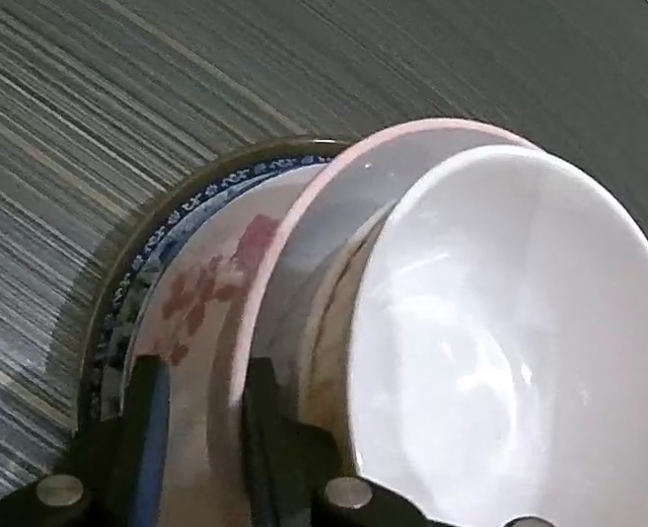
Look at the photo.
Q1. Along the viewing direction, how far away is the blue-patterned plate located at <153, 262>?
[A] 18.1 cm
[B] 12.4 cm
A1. A

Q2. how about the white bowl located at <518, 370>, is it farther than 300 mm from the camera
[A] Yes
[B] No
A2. B

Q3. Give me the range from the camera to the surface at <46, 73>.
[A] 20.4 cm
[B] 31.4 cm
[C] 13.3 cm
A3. A

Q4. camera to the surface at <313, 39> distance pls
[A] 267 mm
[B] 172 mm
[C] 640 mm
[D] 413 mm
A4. A

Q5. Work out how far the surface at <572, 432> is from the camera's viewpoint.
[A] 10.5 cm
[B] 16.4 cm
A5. B

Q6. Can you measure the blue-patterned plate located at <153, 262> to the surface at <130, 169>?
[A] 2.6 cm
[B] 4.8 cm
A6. B

